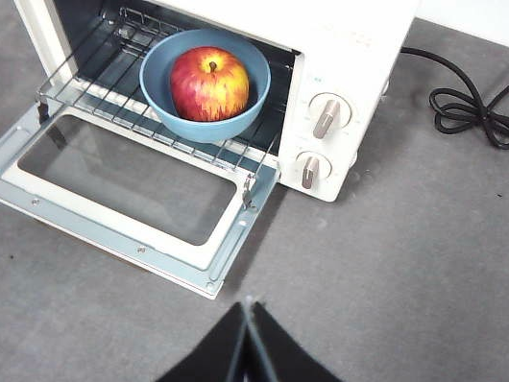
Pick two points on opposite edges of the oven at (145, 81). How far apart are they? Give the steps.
Actual span ≈ 35.4 cm
Edges: (29, 35), (352, 165)
Span in the image = √((352 - 29)² + (165 - 35)²) = 348 px
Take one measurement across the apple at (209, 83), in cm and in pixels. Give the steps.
Actual span ≈ 7.0 cm
Edges: (170, 83), (248, 83)
Span in the image = 248 - 170 = 78 px
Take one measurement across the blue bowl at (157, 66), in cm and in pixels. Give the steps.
Actual span ≈ 11.8 cm
Edges: (163, 39), (249, 125)
Span in the image = √((249 - 163)² + (125 - 39)²) = 122 px
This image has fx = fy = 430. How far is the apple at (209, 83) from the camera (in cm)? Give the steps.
Depth = focal length × actual span / span in the image = 430 × 7.0 / 78 = 38.6 cm
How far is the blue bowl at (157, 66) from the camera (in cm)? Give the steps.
Depth = focal length × actual span / span in the image = 430 × 11.8 / 122 = 41.6 cm
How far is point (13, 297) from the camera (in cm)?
42.7
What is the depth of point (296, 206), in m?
0.498
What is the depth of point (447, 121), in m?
0.572
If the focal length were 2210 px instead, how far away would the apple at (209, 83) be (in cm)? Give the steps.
Depth = focal length × actual span / span in the image = 2210 × 7.0 / 78 = 198.3 cm
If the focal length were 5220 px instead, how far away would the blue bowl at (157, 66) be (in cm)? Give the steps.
Depth = focal length × actual span / span in the image = 5220 × 11.8 / 122 = 504.9 cm
